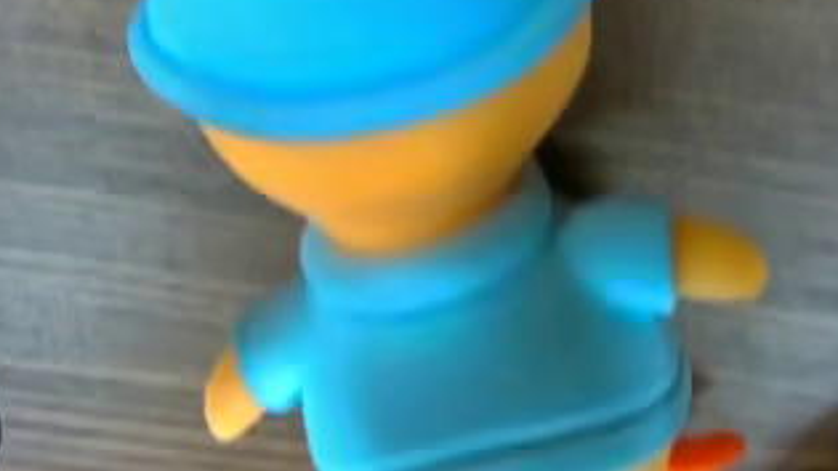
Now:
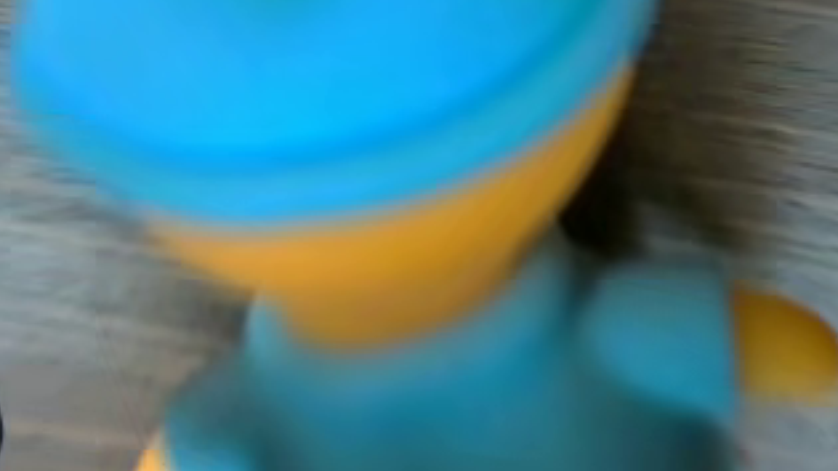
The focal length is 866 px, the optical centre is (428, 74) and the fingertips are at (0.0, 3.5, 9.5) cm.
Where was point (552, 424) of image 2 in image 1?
[534, 320]
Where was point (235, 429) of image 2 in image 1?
[291, 334]
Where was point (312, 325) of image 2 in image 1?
[353, 242]
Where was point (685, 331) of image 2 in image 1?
[636, 246]
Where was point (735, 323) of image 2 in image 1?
[676, 241]
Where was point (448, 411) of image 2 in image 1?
[455, 311]
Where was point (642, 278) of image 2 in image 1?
[604, 210]
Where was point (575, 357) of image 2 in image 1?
[553, 271]
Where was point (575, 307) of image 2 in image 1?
[552, 232]
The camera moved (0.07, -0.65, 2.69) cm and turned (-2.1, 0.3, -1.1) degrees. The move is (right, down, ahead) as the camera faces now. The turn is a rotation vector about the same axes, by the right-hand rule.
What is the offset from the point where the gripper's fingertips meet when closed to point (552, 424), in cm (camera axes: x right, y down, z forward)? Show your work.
In image 1: (534, 320)
Lens distortion: small
Without the rotation = (534, 320) rotated by (2.1, -0.3, 1.1) degrees = (524, 288)
Parallax in y = 288 - 424 = -136 px
Pixels from centre = 288 - 74 = 214 px
Depth = (focal length · move down - pixels from centre · move ahead) / parallax = (866 · (-0.65) - 214 · 2.69) / (-136) = (-562.9 - 575.66) / (-136) = -1138.56 / (-136) = 8.4 cm
Right of the camera = (x - centre x) · depth / focal length = (552 - 428) · 8.4 / 866 = 1.2 cm
Down from the camera = (y - centre y) · depth / focal length = (424 - 74) · 8.4 / 866 = 3.4 cm
Offset = (right, down, depth) - fingertips = (1.2, 3.4, 8.4) - (0.0, 3.5, 9.5) = (1.2, -0.1, -1.1) cm
If I closed now, would that point be between the fingertips? yes
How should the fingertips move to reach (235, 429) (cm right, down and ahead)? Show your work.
In image 1: (291, 334)
Lens distortion: small
Without the rotation = (291, 334) rotated by (2.1, -0.3, 1.1) degrees = (283, 297)
Parallax in y = 297 - 429 = -132 px
Pixels from centre = 297 - 74 = 223 px
Depth = (focal length · move down - pixels from centre · move ahead) / parallax = (866 · (-0.65) - 223 · 2.69) / (-132) = (-562.9 - 599.87) / (-132) = -1162.77 / (-132) = 8.8 cm
Right of the camera = (x - centre x) · depth / focal length = (235 - 428) · 8.8 / 866 = -2.0 cm
Down from the camera = (y - centre y) · depth / focal length = (429 - 74) · 8.8 / 866 = 3.6 cm
Offset = (right, down, depth) - fingertips = (-2.0, 3.6, 8.8) - (0.0, 3.5, 9.5) = (-2.0, 0.1, -0.7) cm
If I closed now, would that point be between the fingertips? yes
